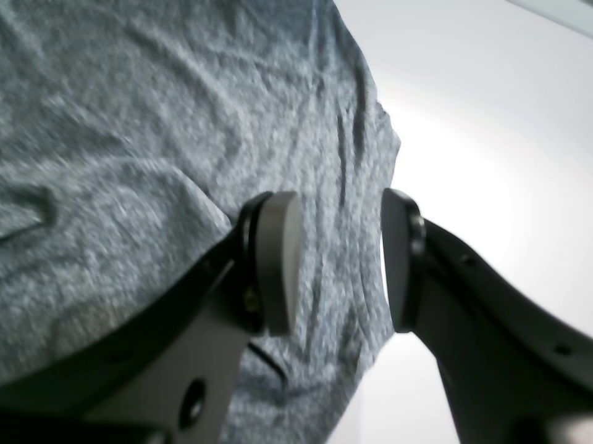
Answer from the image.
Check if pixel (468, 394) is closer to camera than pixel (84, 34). yes
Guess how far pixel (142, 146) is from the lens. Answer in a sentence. From the lens, pixel (142, 146) is about 22 cm away.
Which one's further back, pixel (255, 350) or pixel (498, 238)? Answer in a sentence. When pixel (255, 350) and pixel (498, 238) are compared by camera distance, the farther is pixel (498, 238).
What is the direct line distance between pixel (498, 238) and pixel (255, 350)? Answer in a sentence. As the crow flies, pixel (498, 238) to pixel (255, 350) is 21 cm.
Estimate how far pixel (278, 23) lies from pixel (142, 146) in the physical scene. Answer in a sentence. As the crow flies, pixel (142, 146) to pixel (278, 23) is 15 cm.
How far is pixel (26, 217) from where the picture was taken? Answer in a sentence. Pixel (26, 217) appears at a camera distance of 20 cm.
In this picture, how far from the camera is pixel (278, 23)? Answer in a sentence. Pixel (278, 23) sits 27 cm from the camera.
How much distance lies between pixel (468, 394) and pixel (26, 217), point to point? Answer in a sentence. The distance from pixel (468, 394) to pixel (26, 217) is 22 cm.
